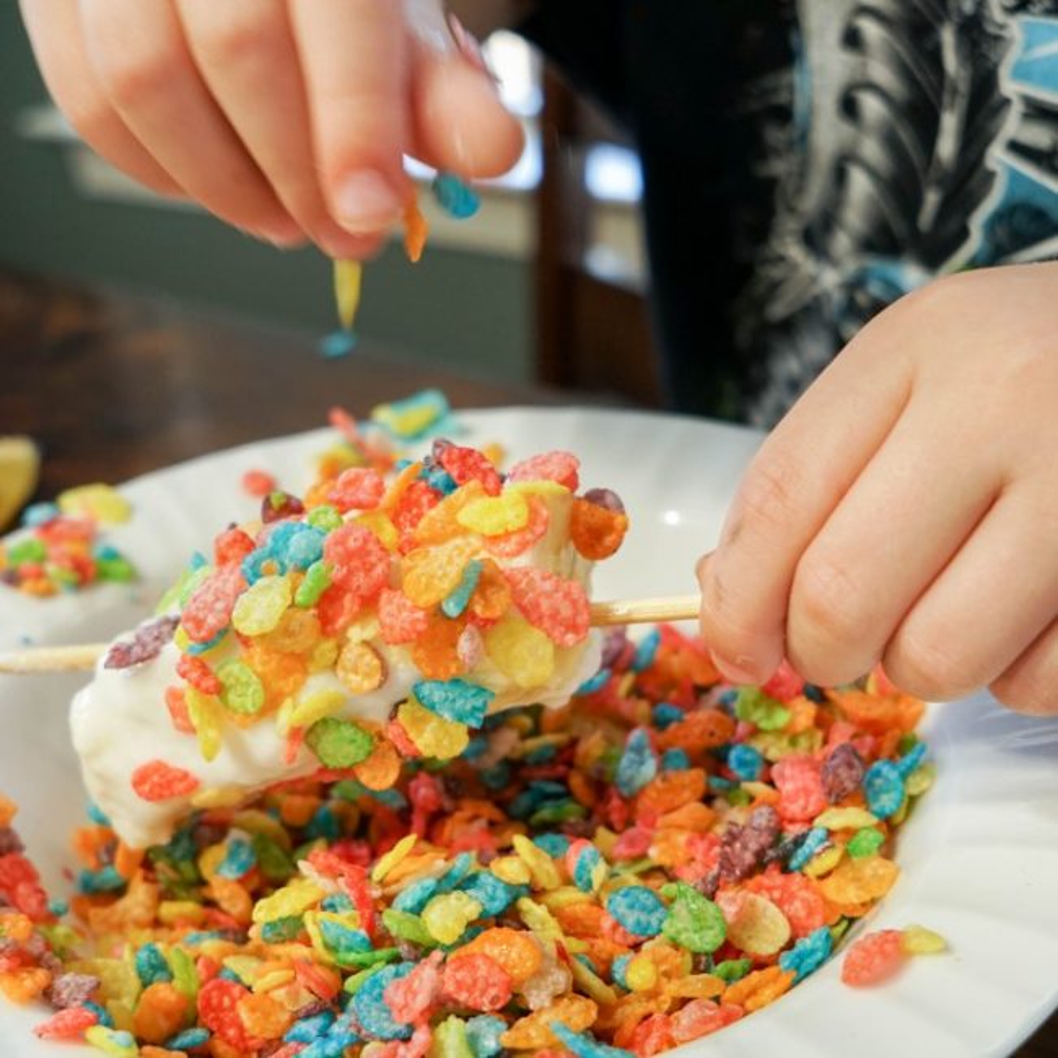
how far away is the blue cereal piece @ x=586, y=1044 from the camera in this shot
Roughly is fine. Answer: Approximately 0.20 m
Need to know how long the purple cereal piece @ x=142, y=643 is before moving on. Roughly is fine. Answer: Approximately 0.01 m
What is the true 3D distance from the green cereal piece @ x=694, y=922 to the red cereal piece @ x=550, y=604? Roughly is fine. Answer: Approximately 0.04 m
